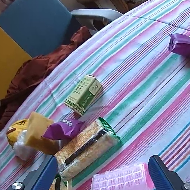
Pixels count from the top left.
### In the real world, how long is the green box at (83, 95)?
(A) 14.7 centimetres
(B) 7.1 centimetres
B

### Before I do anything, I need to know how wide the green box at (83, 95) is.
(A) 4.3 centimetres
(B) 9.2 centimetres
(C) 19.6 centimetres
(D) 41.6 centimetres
A

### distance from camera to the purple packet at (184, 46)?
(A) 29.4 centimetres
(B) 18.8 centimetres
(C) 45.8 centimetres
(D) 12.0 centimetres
B

